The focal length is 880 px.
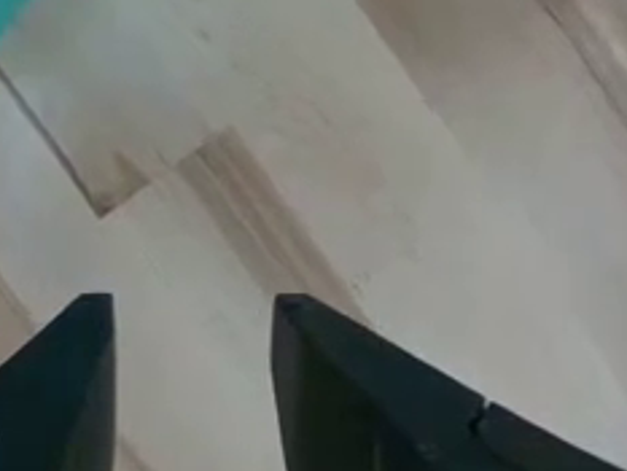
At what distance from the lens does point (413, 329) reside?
0.246 meters

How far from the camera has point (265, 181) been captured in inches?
9.29

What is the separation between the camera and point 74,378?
8.0 cm

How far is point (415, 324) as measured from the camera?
0.246 meters

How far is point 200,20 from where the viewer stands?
227 millimetres

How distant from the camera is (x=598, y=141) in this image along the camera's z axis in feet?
0.791

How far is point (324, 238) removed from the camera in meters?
0.240

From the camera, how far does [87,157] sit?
23.1 centimetres

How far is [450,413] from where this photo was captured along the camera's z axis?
0.081 metres

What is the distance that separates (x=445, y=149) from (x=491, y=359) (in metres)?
0.057

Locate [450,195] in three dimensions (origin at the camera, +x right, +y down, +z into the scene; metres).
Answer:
(0.034, -0.011, 0.240)

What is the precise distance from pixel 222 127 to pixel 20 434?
0.560 ft

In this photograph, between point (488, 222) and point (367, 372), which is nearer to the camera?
point (367, 372)

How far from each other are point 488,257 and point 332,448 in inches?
6.15

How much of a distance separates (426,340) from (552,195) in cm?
5.0

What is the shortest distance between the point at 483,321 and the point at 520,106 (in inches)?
2.24

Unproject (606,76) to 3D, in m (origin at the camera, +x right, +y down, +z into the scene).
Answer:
(0.072, -0.040, 0.238)

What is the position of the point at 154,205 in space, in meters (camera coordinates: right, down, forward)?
(-0.043, -0.008, 0.235)

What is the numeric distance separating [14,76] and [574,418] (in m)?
0.175
